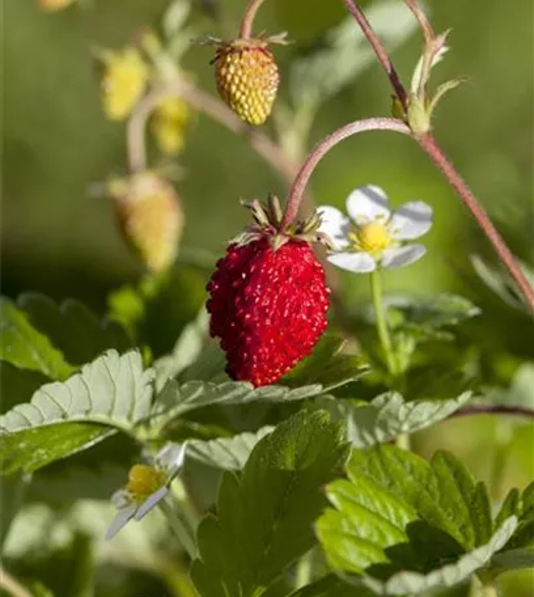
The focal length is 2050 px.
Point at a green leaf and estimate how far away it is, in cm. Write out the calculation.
Pixel: (234, 394)
Edges: (156, 405), (363, 371)
Span in the image = √((363 - 156)² + (405 - 371)²) = 210 px
Actual span ≈ 2.1 cm
Depth = focal length × actual span / span in the image = 2050 × 2.1 / 210 = 20.5 cm
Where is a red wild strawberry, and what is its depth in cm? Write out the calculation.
Pixel: (268, 299)
Edges: (255, 385), (274, 198)
Span in the image = √((274 - 255)² + (385 - 198)²) = 188 px
Actual span ≈ 2.0 cm
Depth = focal length × actual span / span in the image = 2050 × 2.0 / 188 = 21.8 cm
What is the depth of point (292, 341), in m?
0.216
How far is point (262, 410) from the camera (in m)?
0.235
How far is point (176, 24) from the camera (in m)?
0.290
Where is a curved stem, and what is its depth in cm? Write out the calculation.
Pixel: (325, 149)
Edges: (280, 225), (394, 118)
Span in the image = √((394 - 280)² + (225 - 118)²) = 156 px
Actual span ≈ 1.6 cm
Depth = focal length × actual span / span in the image = 2050 × 1.6 / 156 = 21.0 cm
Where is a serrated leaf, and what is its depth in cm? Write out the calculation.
Pixel: (426, 487)
Edges: (354, 452), (490, 526)
Span in the image = √((490 - 354)² + (526 - 452)²) = 155 px
Actual span ≈ 1.6 cm
Depth = focal length × actual span / span in the image = 2050 × 1.6 / 155 = 21.2 cm
